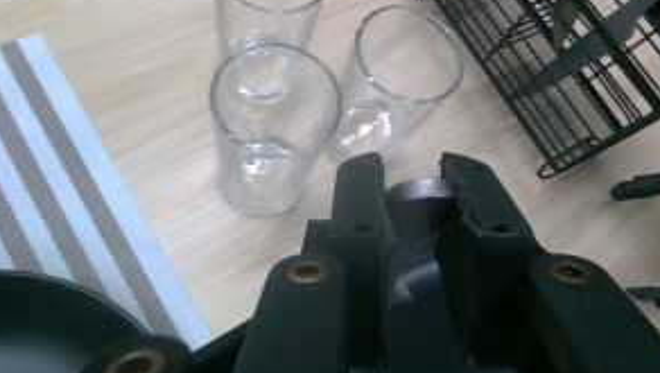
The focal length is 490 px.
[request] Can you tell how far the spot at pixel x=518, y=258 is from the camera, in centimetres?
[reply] The camera is 8 cm from the spot at pixel x=518, y=258.
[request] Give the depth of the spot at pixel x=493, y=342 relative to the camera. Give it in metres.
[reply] The camera is 0.09 m from the spot at pixel x=493, y=342.
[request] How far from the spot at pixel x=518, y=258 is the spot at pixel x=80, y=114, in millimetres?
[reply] Somewhere around 319 mm.
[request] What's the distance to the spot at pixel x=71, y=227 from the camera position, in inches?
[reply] Close to 12 in.
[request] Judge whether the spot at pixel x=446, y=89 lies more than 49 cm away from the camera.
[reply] no
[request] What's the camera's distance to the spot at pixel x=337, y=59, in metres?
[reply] The depth is 0.38 m.
